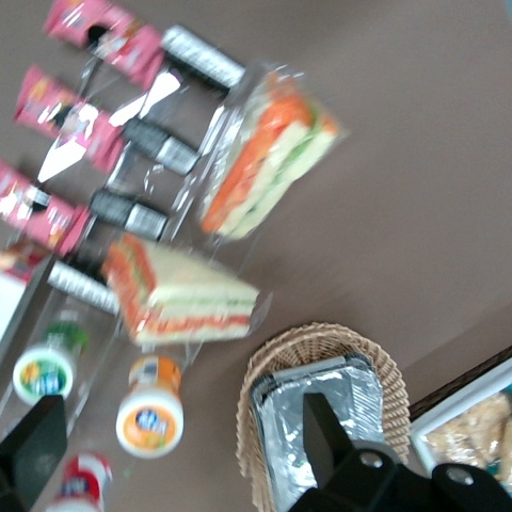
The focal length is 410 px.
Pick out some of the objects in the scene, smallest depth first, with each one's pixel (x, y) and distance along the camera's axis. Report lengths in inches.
1. wrapped sandwich: [283, 132]; 10.8 in
2. wrapped sandwich: [165, 294]; 11.3 in
3. pink snack packet: [130, 45]; 16.6 in
4. pink snack packet: [45, 106]; 16.9 in
5. silver foil pouch: [350, 383]; 19.8 in
6. wicker basket: [313, 342]; 21.4 in

